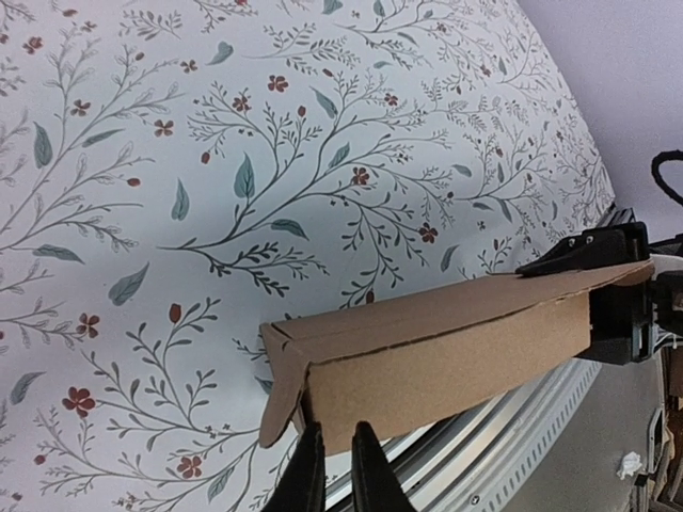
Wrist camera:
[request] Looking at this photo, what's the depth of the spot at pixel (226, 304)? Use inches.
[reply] 8.4 in
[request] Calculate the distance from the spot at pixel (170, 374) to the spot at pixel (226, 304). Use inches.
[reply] 2.2 in
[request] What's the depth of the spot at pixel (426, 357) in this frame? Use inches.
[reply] 5.9 in
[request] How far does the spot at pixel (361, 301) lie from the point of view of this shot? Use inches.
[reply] 10.0 in
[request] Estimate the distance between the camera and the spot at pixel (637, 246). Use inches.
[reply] 7.5 in
